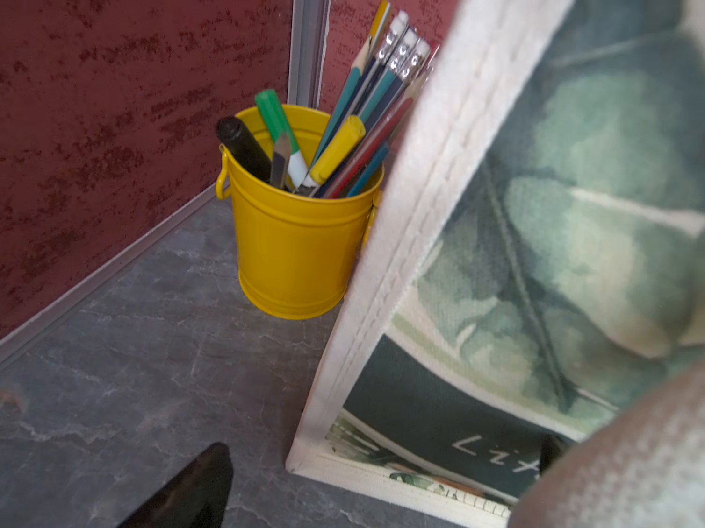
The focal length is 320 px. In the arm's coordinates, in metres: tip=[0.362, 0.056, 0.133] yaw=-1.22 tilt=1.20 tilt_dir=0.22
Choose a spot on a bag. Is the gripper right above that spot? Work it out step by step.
Bag: pixel (572, 232)
Going straight down, the gripper lands at: (323, 509)
Error right in the image ≈ 0.017 m
Error up in the image ≈ 0.024 m
Image right, in the arm's axes = (cos(yaw), sin(yaw)) = (cos(-1.22), sin(-1.22)) = (0.344, -0.939)
Image up, in the arm's axes = (-sin(yaw), cos(yaw)) = (0.939, 0.344)
Move = error right * image right + error up * image up = 0.017 * (0.344, -0.939) + 0.024 * (0.939, 0.344) = (0.028, -0.008) m
Target = tip + move = (0.362, 0.056) + (0.028, -0.008) = (0.390, 0.048) m
Length of the move = sqrt(0.028^2 + (-0.008)^2) = 0.029 m
Lined up (within 0.02 m)? 0.029 >= 0.02, so no
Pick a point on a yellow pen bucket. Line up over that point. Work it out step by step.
Yellow pen bucket: pixel (295, 243)
Going straight down, the gripper lands at: (323, 509)
Error right in the image ≈ -0.044 m
Error up in the image ≈ 0.116 m
Image right, in the arm's axes = (cos(yaw), sin(yaw)) = (cos(-1.22), sin(-1.22)) = (0.344, -0.939)
Image up, in the arm's axes = (-sin(yaw), cos(yaw)) = (0.939, 0.344)
Move = error right * image right + error up * image up = -0.044 * (0.344, -0.939) + 0.116 * (0.939, 0.344) = (0.094, 0.081) m
Target = tip + move = (0.362, 0.056) + (0.094, 0.081) = (0.456, 0.137) m
Length of the move = sqrt(0.094^2 + 0.081^2) = 0.124 m
Lined up already (within 0.02 m)? 0.124 >= 0.02, so no
